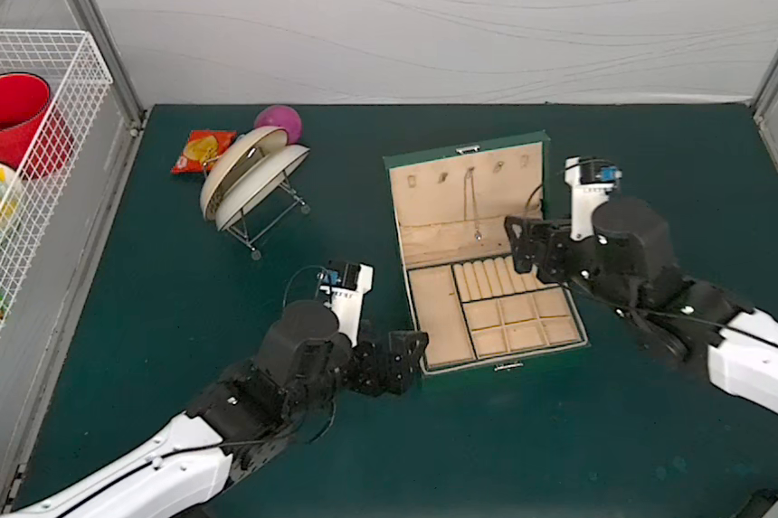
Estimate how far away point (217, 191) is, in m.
0.91
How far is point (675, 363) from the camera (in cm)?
58.7
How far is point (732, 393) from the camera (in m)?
0.57
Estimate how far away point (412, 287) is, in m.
0.94
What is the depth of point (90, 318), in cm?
97.5
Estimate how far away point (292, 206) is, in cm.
106.2
